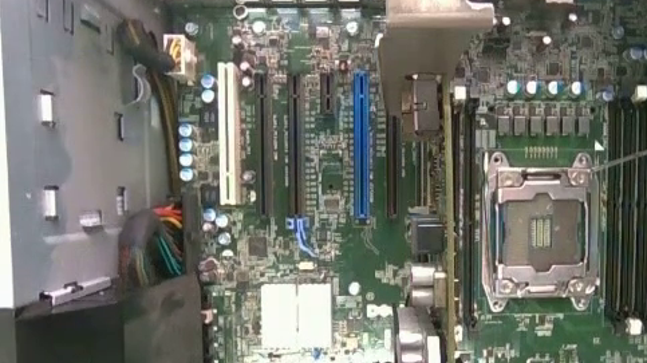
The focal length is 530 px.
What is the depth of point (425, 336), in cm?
13.9
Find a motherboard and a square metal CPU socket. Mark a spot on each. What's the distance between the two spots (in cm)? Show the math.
Motherboard: pixel (311, 204), depth ≈ 33.7 cm
Square metal CPU socket: pixel (540, 210), depth ≈ 34.0 cm
Gap across the image ≈ 14.7 cm
Depth gap = 34.0 − 33.7 = 0.3 cm
Straight-line distance = √(gap across the image² + depth gap²) = √(14.7² + 0.3²) = 14.7 cm
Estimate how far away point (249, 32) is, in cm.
33.0
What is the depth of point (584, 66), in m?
0.338
